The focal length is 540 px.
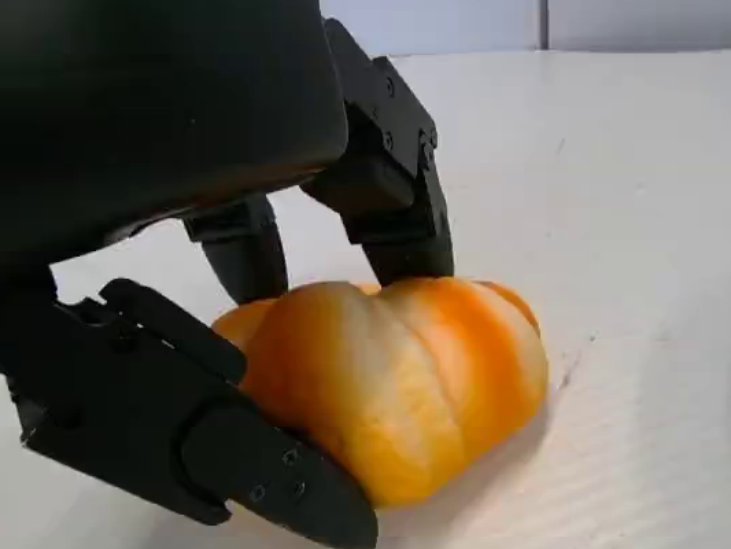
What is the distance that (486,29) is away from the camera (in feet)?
1.453

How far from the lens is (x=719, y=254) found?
0.685ft

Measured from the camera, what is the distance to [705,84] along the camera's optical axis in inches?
13.03

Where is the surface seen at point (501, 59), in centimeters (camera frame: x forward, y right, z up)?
(43.3, 10.7, 16.9)

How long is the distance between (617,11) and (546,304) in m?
0.292

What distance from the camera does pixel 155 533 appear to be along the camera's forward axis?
0.156m

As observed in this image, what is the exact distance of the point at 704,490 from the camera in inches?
5.39

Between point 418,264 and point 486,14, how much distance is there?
358 mm

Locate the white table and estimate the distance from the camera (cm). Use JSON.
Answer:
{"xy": [652, 240], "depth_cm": 22.4}

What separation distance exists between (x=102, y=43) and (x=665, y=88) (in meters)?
0.361

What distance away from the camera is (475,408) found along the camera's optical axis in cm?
12.8

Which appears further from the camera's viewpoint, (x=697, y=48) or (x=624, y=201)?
(x=697, y=48)

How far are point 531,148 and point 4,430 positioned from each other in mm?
289

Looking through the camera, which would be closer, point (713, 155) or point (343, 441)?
point (343, 441)

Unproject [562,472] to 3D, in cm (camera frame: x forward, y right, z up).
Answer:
(14.8, 5.5, -5.5)

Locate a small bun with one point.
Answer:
[395,378]

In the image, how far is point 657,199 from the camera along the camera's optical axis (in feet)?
0.809

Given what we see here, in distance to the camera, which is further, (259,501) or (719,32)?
(719,32)

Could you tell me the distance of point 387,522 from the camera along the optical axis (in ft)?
0.478
